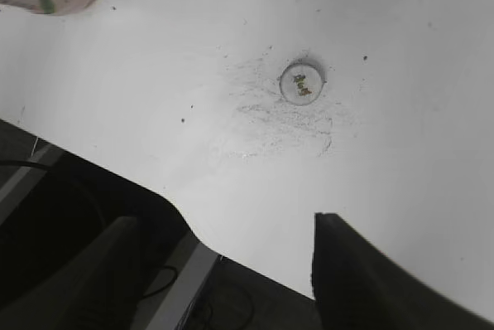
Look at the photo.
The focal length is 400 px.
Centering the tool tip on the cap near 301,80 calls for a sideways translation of 2.2 inches right.
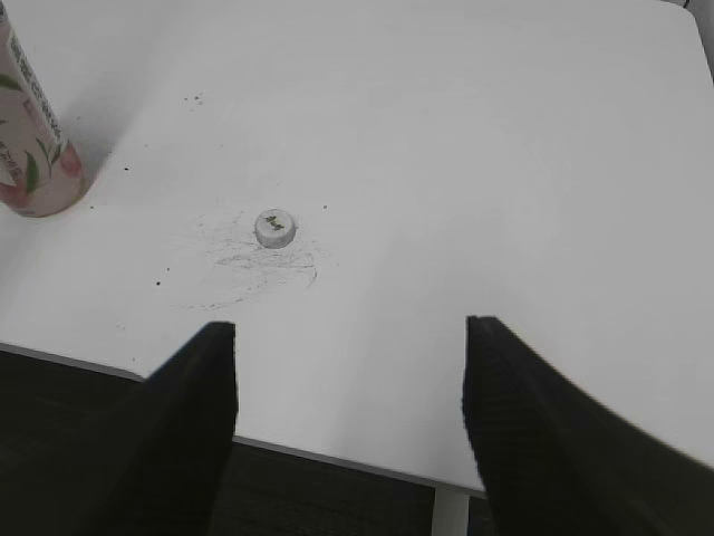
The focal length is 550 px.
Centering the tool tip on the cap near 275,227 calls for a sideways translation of 2.2 inches left.
